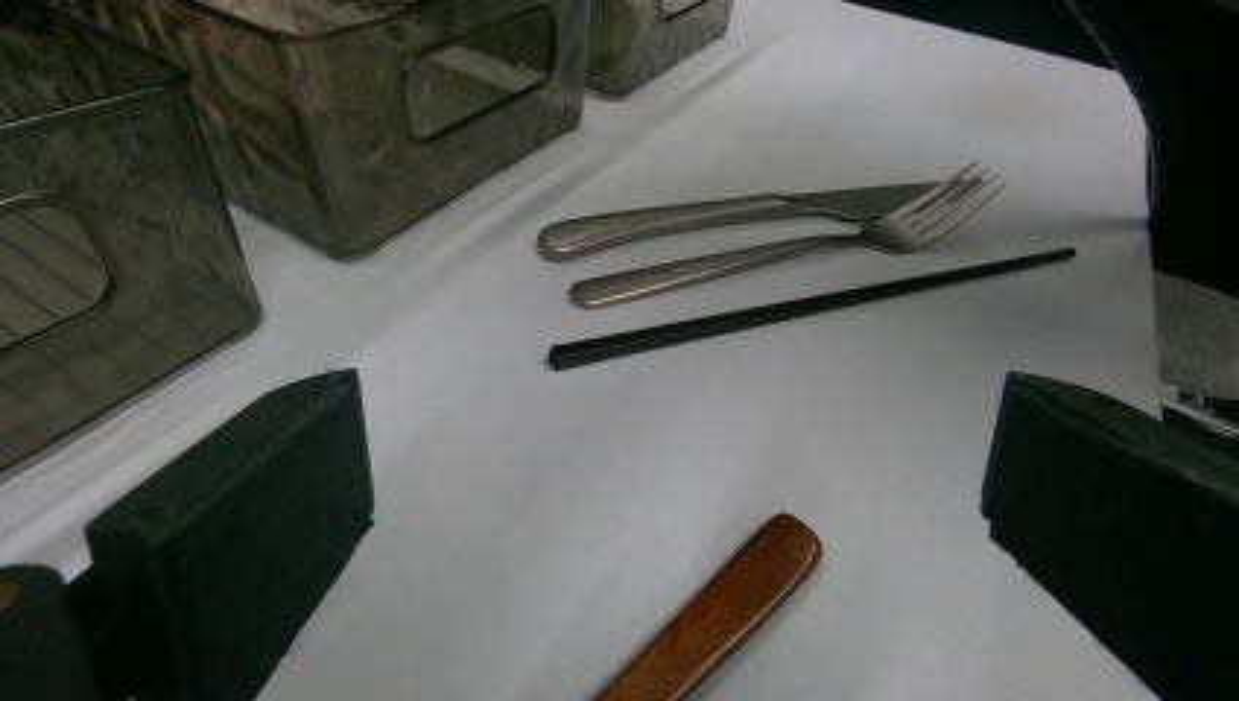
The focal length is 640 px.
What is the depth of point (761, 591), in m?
0.149
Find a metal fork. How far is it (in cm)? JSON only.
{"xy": [772, 255], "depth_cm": 24.9}
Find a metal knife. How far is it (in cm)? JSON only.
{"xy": [702, 220], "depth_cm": 26.0}
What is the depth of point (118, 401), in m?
0.169
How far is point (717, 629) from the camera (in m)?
0.143
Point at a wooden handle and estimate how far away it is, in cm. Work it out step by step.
Pixel: (723, 606)
Endpoints: (690, 602), (738, 649)
Span in the image = √((738 - 690)² + (649 - 602)²) = 67 px
True span ≈ 1.4 cm
Depth = focal length × true span / span in the image = 640 × 1.4 / 67 = 13.4 cm
